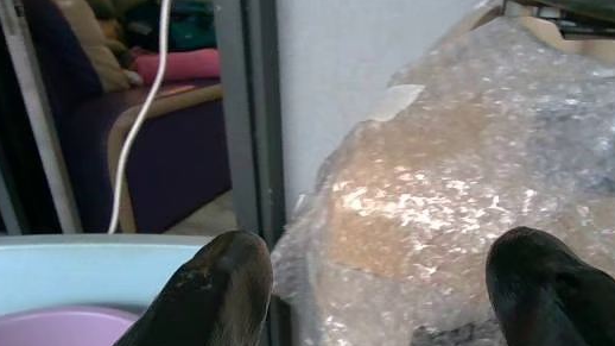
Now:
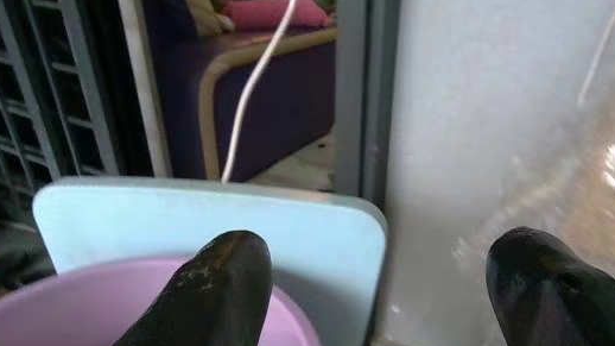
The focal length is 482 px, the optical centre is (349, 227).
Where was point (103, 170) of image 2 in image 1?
[5, 231]
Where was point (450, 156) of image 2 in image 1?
hidden
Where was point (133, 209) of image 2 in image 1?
[16, 267]
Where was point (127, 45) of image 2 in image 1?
[26, 105]
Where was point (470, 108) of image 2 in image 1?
hidden
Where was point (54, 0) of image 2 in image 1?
out of view
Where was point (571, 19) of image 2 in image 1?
hidden
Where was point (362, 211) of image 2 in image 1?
hidden
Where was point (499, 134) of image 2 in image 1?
hidden
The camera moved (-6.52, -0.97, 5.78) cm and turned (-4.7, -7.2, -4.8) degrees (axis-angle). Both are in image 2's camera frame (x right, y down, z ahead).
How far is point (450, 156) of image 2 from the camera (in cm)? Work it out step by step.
Same point in image 1: hidden, so can't triangulate
Depth by eye: about 75.9 cm
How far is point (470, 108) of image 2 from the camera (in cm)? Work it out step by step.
Same point in image 1: hidden, so can't triangulate
Depth by eye: about 70.7 cm
